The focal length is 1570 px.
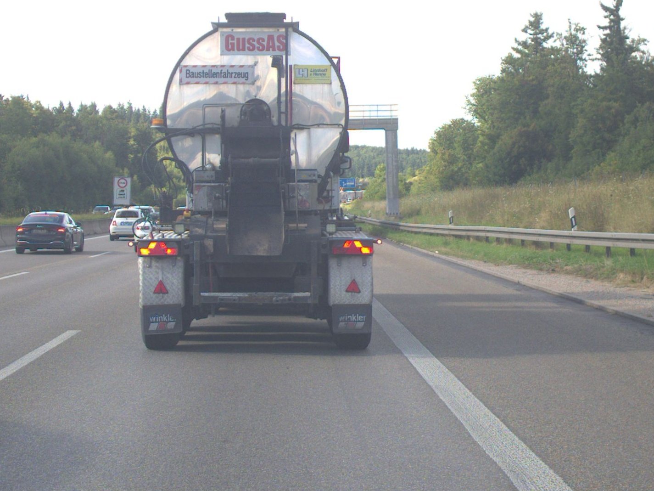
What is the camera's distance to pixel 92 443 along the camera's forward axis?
402 inches

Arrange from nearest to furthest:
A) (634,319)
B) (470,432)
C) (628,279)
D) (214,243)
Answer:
(470,432)
(214,243)
(634,319)
(628,279)

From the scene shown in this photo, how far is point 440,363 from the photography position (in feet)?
50.6

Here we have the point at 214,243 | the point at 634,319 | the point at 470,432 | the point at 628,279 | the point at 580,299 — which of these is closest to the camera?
the point at 470,432

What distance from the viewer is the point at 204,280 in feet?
52.8

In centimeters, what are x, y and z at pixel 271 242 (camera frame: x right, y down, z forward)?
(-57, -3, 1591)

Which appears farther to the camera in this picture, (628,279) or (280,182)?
(628,279)

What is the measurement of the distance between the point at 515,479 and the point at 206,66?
871cm

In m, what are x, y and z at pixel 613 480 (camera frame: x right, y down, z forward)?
(1.59, 1.30, 8.81)

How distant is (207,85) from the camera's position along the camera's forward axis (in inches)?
647

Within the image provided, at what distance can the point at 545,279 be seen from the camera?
3263cm

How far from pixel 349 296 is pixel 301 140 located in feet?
5.87

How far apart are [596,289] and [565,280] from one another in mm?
3931

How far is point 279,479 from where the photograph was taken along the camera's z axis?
28.7 ft

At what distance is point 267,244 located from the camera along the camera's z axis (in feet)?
52.4

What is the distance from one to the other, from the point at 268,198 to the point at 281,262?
2.83 feet

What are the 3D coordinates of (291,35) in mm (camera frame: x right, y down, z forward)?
(-375, -2176, 16383)

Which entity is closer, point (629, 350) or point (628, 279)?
point (629, 350)

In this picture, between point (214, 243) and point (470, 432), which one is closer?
point (470, 432)

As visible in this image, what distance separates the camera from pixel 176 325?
628 inches

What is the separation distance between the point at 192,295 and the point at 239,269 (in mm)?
563

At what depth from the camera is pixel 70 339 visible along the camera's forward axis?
17.9 m

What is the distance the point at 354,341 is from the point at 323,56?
3.00 metres
